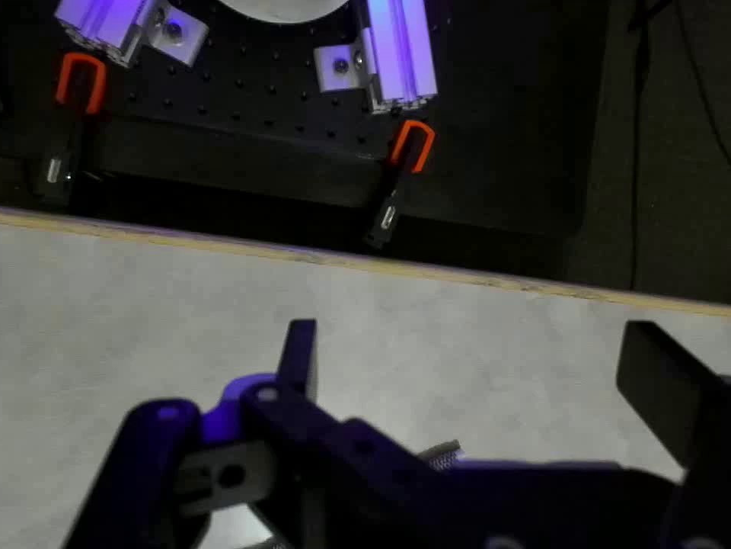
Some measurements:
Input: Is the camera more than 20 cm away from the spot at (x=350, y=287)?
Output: Yes
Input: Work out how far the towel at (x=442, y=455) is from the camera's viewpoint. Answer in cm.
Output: Approximately 47.1 cm
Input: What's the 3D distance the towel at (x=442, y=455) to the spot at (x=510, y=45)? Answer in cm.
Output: Approximately 36.1 cm
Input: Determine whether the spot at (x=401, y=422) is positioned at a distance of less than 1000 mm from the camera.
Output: Yes
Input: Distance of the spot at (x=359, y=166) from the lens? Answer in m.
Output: Approximately 0.473 m
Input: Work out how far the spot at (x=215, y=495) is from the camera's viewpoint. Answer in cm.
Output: Approximately 11.3 cm
